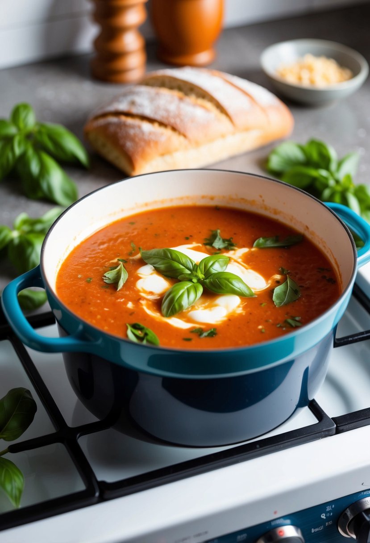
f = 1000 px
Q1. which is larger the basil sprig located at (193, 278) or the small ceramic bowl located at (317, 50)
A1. The small ceramic bowl.

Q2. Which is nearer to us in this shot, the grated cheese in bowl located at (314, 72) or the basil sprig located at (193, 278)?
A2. The basil sprig.

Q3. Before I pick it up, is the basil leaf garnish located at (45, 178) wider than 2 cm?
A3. Yes.

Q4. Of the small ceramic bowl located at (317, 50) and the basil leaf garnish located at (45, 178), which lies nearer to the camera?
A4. The basil leaf garnish.

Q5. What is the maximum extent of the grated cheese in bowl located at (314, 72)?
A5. 8.7 cm.

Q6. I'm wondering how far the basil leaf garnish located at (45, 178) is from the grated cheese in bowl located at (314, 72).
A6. 35.8 cm.

